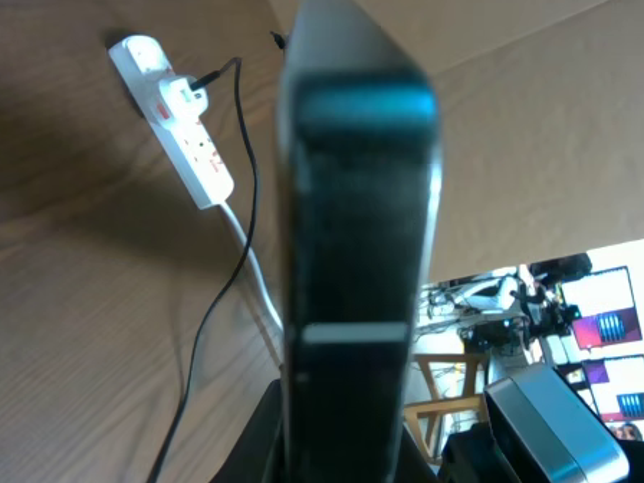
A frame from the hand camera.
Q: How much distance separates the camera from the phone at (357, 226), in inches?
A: 1.9
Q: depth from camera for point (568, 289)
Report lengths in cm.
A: 259.6
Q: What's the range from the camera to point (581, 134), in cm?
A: 76.8
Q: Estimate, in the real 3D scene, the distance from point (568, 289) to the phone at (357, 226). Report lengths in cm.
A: 291.9
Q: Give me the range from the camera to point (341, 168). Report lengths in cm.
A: 4.7
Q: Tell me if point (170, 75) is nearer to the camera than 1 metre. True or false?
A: true
